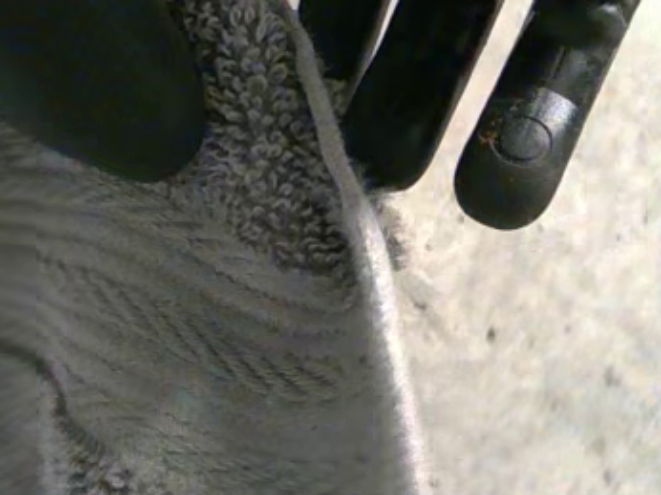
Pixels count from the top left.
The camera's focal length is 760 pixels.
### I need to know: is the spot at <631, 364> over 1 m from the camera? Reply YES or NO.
NO

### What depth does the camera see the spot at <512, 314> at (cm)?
approx. 63.9 cm

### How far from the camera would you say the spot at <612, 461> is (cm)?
approx. 62.8 cm

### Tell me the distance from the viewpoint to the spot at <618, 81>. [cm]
approx. 71.1 cm

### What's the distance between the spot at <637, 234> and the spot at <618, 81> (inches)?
approx. 5.8 in

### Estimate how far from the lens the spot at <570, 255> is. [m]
approx. 0.660 m

